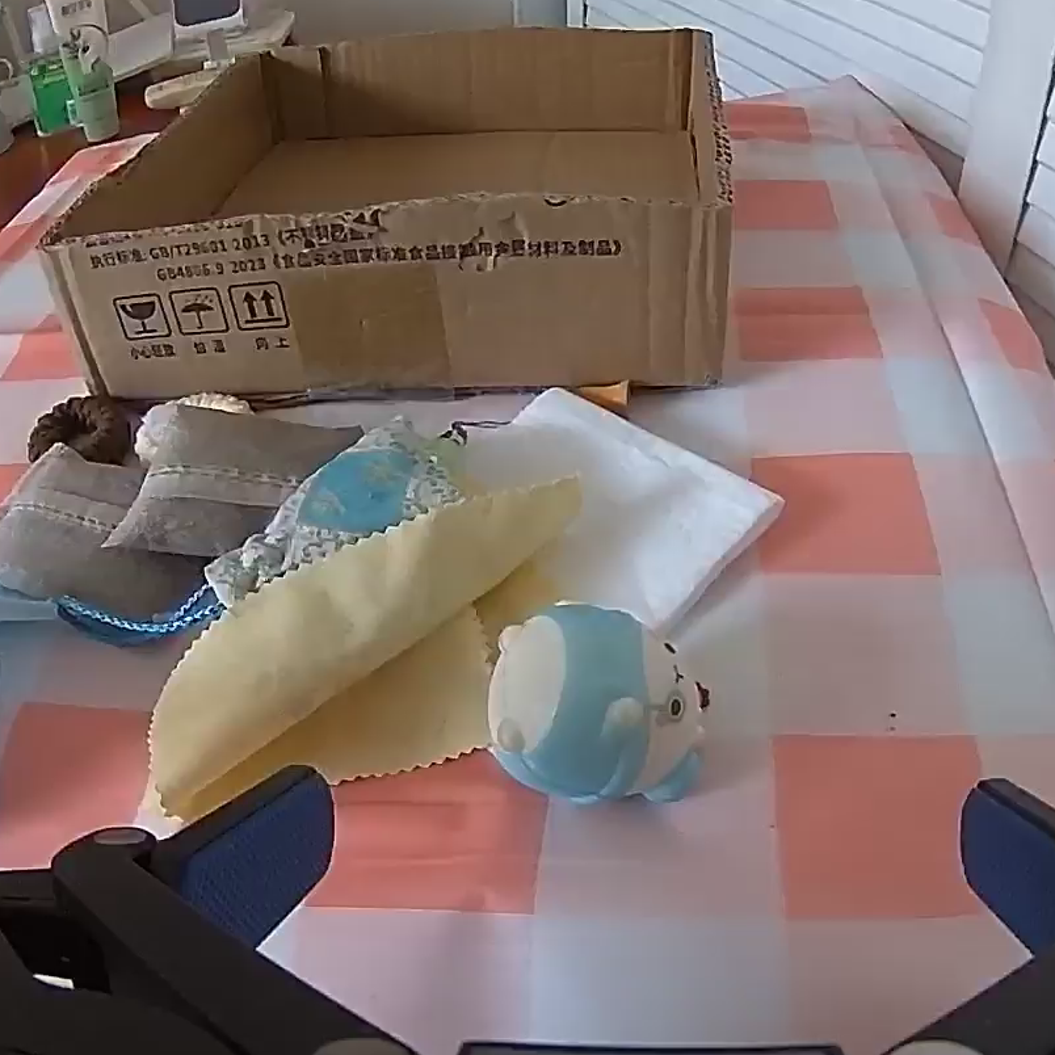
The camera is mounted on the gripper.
**Question:** the blue-and-white plush toy how wide
No need to be exact.
**Answer:** 2 inches

**Question:** How far off is the blue-and-white plush toy at x=600, y=706 from the yellow cloth at x=344, y=641? No need to be exact.
**Answer:** 3 inches

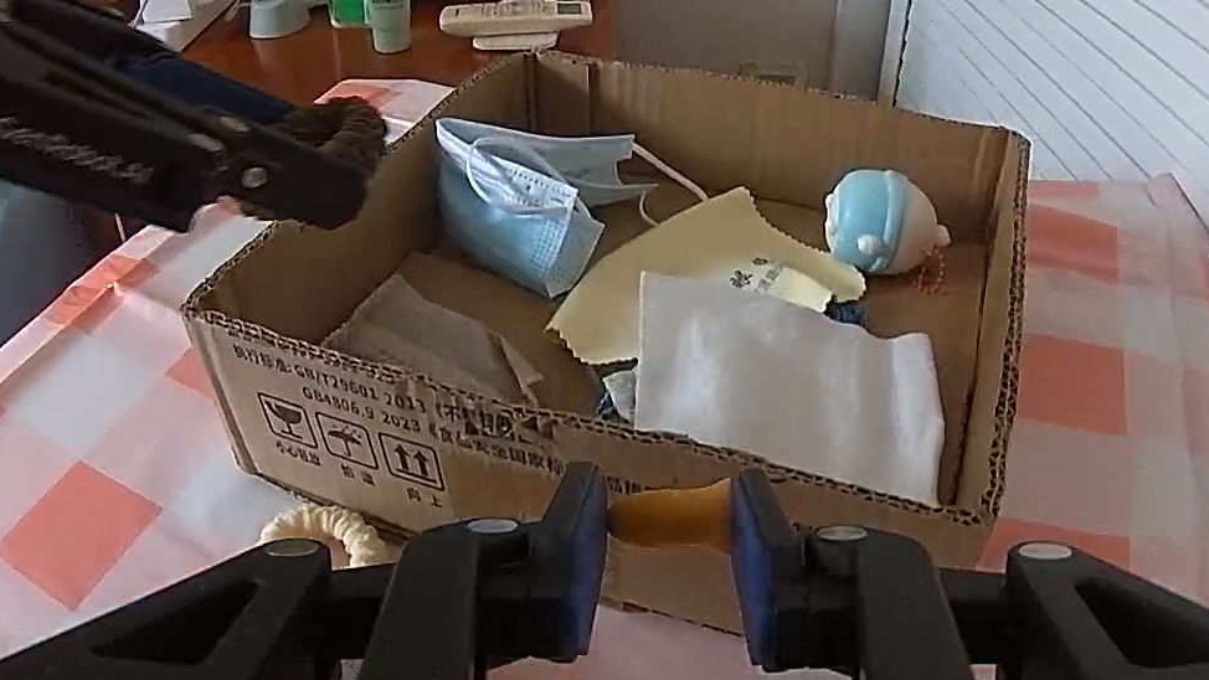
**Question:** the blue plush toy how wide
No need to be exact.
**Answer:** 2 inches

**Question:** How far off is the blue plush toy at x=881, y=226 from the blue face mask at x=515, y=207? No need to be exact.
**Answer:** 6 inches

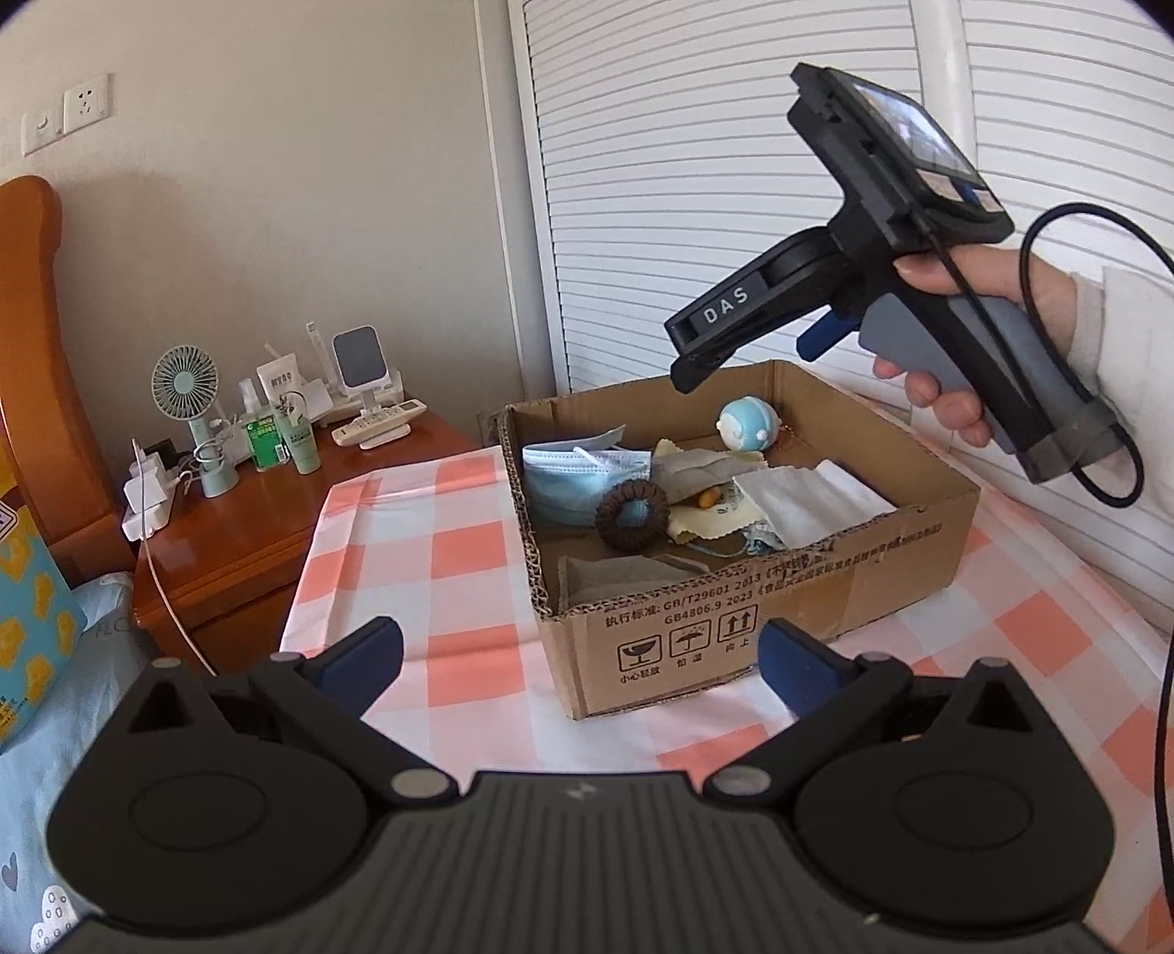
**Question:** How far off is the wooden nightstand at x=243, y=528 from the white folded cloth at x=813, y=499? No need to be exact.
**Answer:** 24 inches

